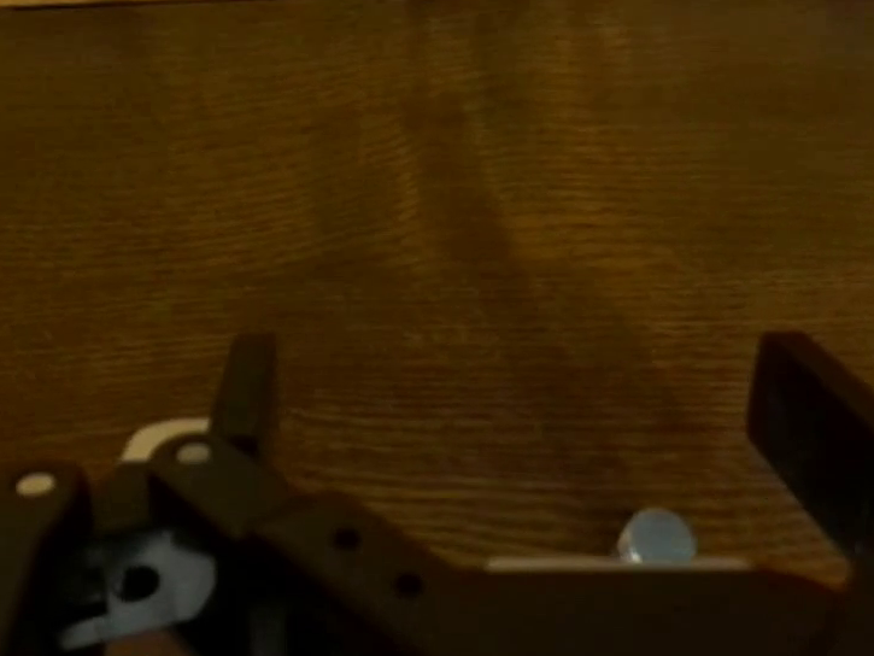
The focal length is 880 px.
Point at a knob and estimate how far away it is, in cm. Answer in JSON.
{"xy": [658, 537], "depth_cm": 16.2}
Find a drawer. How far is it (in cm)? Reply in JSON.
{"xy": [404, 186], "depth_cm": 22.2}
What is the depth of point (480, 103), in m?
0.238
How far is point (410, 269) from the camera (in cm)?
20.7
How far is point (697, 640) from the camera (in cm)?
8.6
